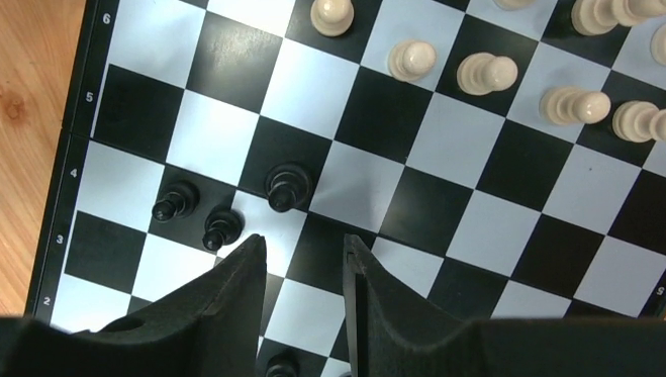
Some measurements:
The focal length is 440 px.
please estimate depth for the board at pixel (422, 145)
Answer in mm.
178 mm
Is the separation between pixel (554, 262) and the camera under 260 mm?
yes
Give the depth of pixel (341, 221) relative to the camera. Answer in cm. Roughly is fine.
19 cm
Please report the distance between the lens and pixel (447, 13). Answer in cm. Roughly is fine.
17 cm
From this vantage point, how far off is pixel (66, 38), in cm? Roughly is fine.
18 cm
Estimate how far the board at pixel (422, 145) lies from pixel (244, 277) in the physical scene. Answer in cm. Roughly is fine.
10 cm
